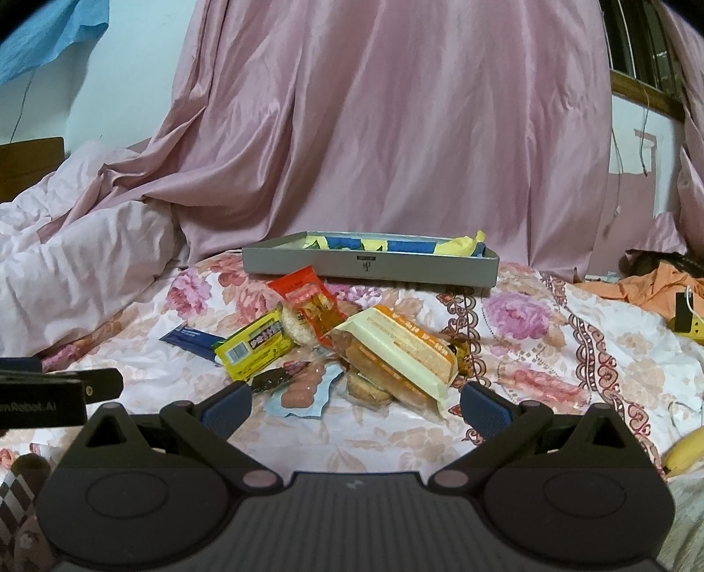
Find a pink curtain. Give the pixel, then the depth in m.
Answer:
(374, 132), 0.667 m

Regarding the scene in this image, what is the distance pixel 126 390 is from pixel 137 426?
0.304 metres

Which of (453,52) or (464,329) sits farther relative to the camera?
(453,52)

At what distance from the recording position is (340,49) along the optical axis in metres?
0.561

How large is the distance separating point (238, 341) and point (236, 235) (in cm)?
37.6

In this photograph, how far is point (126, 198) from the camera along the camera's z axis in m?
0.459

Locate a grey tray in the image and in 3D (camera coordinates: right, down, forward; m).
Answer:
(369, 263), at (0.016, -0.052, 0.400)

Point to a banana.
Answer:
(683, 451)

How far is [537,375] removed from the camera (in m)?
0.314

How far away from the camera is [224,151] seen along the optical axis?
0.604m

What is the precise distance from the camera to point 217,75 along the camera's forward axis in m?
0.545

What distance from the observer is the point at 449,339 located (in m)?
0.402

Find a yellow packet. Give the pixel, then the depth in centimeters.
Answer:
[256,344], 36.1 centimeters

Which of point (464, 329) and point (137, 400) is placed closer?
point (137, 400)

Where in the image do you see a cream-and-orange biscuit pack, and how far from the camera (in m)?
(401,352), 0.287 m

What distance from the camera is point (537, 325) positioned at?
353mm

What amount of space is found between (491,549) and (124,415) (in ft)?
0.291

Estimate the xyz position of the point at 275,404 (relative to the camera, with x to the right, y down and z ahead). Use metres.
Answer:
(-0.081, 0.100, 0.312)

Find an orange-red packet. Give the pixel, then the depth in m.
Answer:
(308, 298), 0.392 m

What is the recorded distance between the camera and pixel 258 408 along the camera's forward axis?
12.02 inches

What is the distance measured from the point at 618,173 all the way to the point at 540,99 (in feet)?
0.996

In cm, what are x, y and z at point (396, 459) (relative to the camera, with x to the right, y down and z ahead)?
(3.3, 12.5, 24.5)

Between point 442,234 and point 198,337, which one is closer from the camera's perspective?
point 198,337
